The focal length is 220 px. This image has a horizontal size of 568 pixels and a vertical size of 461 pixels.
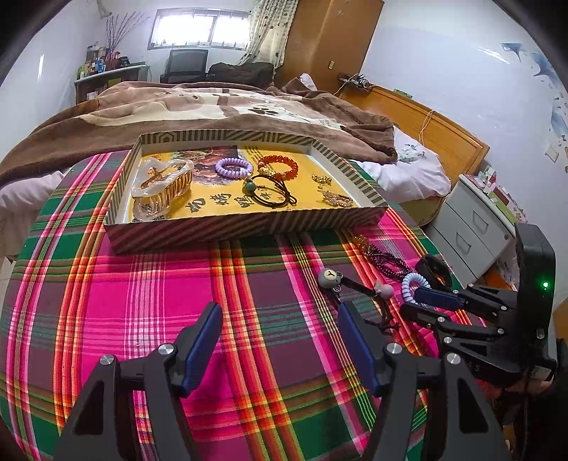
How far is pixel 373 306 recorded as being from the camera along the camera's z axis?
0.191 metres

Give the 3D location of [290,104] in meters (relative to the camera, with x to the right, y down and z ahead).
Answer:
(0.052, -0.893, 1.137)

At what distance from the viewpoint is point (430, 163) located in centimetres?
89.1

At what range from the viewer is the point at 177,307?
14.5 cm

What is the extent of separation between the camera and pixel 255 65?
172.1cm

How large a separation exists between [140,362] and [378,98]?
206.1 centimetres

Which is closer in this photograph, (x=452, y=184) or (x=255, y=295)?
(x=255, y=295)

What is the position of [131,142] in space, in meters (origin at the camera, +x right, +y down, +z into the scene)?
(-0.354, -0.250, 0.378)

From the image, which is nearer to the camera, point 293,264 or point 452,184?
point 293,264

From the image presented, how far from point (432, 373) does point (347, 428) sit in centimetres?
9.1

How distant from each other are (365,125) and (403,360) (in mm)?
1251

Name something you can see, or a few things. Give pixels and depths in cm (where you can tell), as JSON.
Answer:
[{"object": "striped tray", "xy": [249, 227], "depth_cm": 19.9}, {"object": "orange bead bracelet", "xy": [279, 165]}, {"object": "purple coil tie", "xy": [233, 165]}]

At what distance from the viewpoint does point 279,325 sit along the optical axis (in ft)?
0.519

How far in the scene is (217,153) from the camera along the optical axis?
324 mm

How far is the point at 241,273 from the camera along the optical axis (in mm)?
183

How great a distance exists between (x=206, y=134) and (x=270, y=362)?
0.348 metres

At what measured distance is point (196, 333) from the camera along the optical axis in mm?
87

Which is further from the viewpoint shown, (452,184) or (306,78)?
(306,78)
